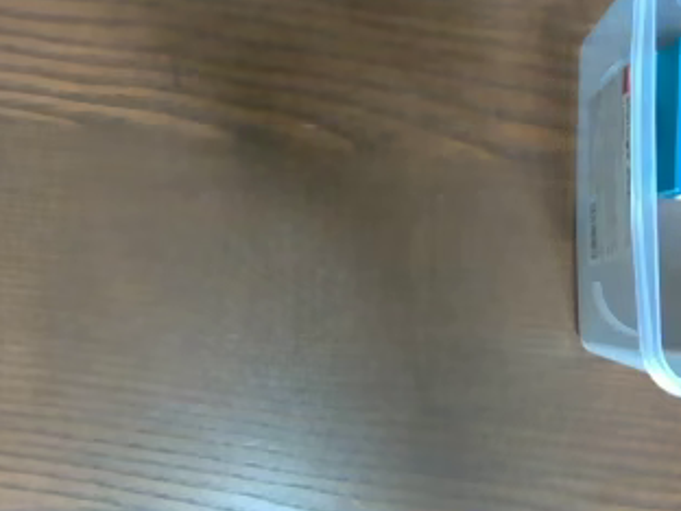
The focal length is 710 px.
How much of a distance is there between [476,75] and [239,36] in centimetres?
12.3

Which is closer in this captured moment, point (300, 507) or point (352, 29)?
point (300, 507)

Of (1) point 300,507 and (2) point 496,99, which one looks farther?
(2) point 496,99

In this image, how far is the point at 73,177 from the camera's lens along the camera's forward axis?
34.6 cm

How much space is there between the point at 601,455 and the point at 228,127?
244 mm

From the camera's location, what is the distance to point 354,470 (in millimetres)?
340

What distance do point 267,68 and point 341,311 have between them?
0.127 metres

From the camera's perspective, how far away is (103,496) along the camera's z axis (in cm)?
33.4

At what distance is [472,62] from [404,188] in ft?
0.247

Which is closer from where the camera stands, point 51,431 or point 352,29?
point 51,431

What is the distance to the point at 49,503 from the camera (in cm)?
33.2

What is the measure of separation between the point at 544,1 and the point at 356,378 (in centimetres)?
21.7

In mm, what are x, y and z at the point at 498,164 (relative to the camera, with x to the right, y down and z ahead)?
(80, -46, 357)

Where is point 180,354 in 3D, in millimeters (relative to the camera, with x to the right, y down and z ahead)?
(-77, 47, 341)

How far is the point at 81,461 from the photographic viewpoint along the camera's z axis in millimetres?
335

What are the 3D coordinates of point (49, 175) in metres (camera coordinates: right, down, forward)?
(-0.142, -0.039, 0.346)

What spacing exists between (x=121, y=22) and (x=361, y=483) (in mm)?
256

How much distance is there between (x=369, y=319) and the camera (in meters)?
0.347

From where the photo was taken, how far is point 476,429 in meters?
0.345

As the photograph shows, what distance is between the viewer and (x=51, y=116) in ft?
1.143

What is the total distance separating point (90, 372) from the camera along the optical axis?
339mm
